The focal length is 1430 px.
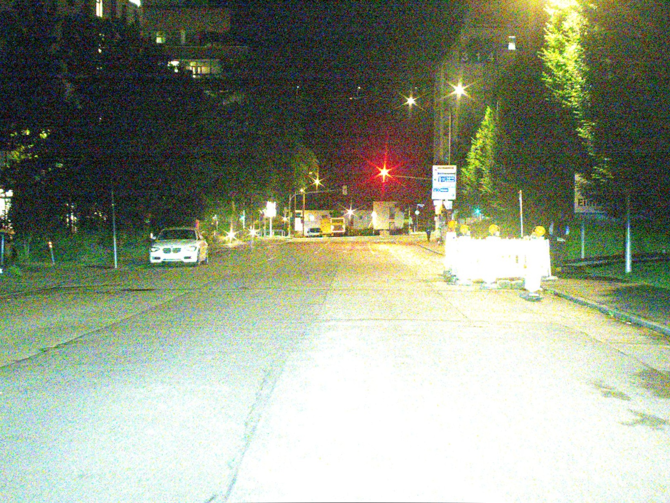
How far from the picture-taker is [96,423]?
1049 centimetres

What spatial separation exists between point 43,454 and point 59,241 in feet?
149

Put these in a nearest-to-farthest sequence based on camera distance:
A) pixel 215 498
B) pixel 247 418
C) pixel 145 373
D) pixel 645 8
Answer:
pixel 215 498 < pixel 247 418 < pixel 145 373 < pixel 645 8

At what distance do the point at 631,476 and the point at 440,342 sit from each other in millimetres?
9003

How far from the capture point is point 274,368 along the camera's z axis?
47.7ft

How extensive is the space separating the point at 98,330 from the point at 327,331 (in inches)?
124

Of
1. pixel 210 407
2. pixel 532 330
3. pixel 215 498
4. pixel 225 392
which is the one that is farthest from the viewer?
pixel 532 330

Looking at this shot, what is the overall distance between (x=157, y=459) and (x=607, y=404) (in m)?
4.64

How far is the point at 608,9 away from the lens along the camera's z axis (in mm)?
31532

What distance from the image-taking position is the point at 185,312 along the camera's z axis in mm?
23520

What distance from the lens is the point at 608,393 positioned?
12782 millimetres

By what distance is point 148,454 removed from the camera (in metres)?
9.16

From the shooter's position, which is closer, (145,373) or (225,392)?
(225,392)

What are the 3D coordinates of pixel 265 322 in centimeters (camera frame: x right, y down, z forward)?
(-102, 103, 2100)

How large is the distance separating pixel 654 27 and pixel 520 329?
7.93m

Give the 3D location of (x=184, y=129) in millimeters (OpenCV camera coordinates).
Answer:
(-6085, -4864, 57877)

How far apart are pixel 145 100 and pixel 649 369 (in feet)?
141

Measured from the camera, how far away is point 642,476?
8.67m

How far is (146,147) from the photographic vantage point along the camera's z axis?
5729 cm

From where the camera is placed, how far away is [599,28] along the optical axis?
32741 millimetres

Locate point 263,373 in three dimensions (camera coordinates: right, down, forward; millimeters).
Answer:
(-697, 1185, 14049)

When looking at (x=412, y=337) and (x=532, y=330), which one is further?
(x=532, y=330)

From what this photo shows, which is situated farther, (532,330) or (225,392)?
(532,330)
